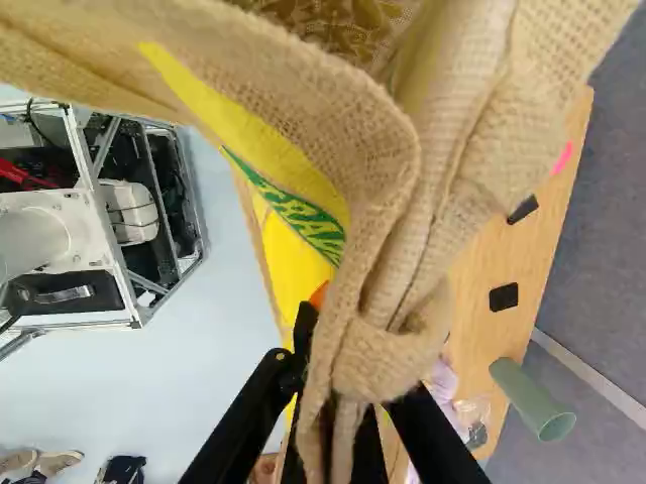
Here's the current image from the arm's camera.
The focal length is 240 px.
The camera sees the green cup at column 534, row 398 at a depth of 20.2 in.
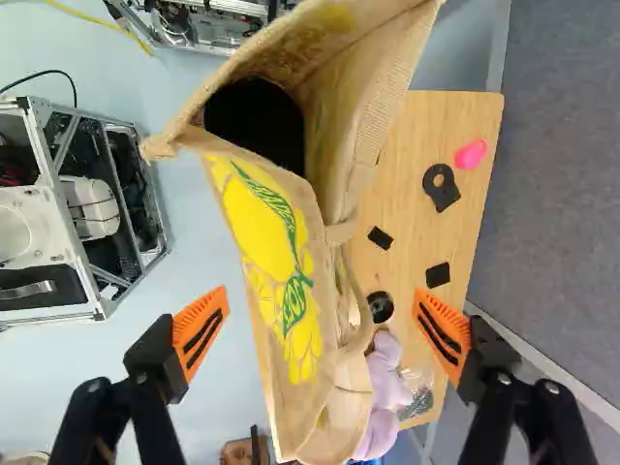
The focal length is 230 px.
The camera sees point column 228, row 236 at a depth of 44.4 in.
